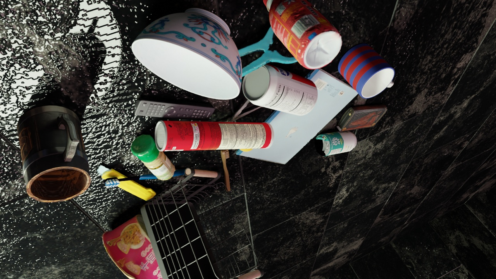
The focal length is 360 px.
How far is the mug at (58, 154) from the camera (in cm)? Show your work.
Opposite edges: (53, 105), (53, 202)
Actual size parallel to the image plane ≈ 12.8 cm
Size in pixels = 202 - 105 = 97 px
Distance from the camera = focal length * actual size / size in pixels = 360 * 12.8 / 97 = 47.5 cm
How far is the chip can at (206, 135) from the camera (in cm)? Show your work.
Opposite edges: (154, 135), (273, 135)
Actual size parallel to the image plane ≈ 21.1 cm
Size in pixels = 273 - 154 = 119 px
Distance from the camera = focal length * actual size / size in pixels = 360 * 21.1 / 119 = 63.8 cm
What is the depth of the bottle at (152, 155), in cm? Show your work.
Opposite edges: (135, 138), (172, 176)
Actual size parallel to the image plane ≈ 9.5 cm
Size in pixels = sqrt((172 - 135)^2 + (176 - 138)^2) = 53 px
Distance from the camera = focal length * actual size / size in pixels = 360 * 9.5 / 53 = 64.5 cm
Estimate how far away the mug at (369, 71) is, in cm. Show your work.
Opposite edges: (348, 50), (384, 89)
Actual size parallel to the image plane ≈ 10.4 cm
Size in pixels = sqrt((384 - 348)^2 + (89 - 50)^2) = 53 px
Distance from the camera = focal length * actual size / size in pixels = 360 * 10.4 / 53 = 70.6 cm
